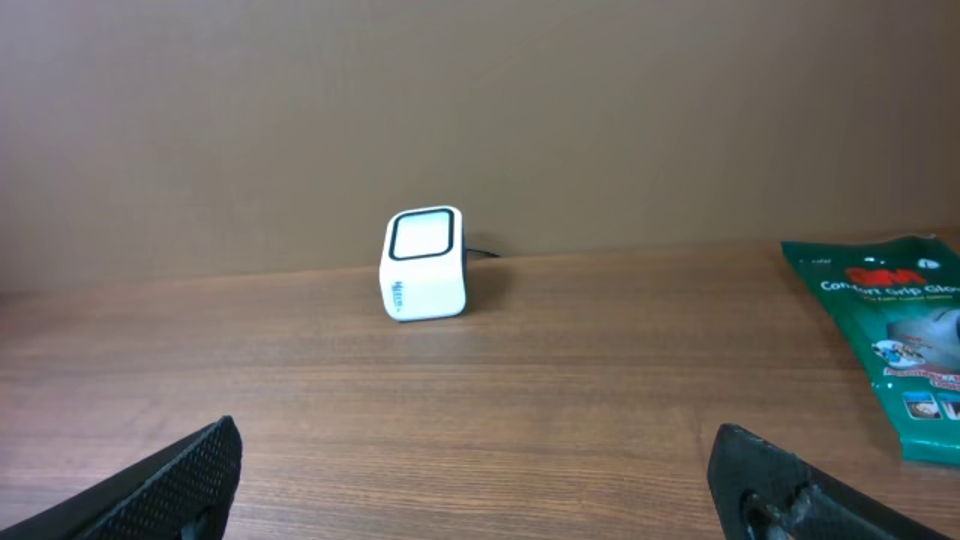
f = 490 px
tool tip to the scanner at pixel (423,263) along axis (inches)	15
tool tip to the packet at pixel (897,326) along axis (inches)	10
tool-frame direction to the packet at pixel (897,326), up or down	down
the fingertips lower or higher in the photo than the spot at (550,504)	higher
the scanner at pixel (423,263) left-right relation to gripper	left
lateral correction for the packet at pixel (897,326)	right
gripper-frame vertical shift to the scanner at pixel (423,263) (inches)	5 down
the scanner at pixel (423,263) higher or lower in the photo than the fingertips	higher
